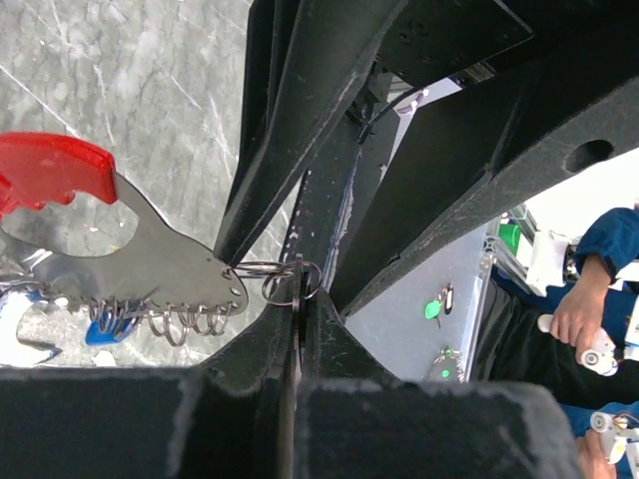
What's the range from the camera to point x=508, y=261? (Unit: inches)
About 34.3 in
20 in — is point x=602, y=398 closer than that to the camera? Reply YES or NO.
NO
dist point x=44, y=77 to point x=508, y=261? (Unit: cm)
About 84.3 cm
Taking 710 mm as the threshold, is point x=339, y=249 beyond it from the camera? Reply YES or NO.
NO
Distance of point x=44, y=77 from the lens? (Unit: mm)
About 236 mm
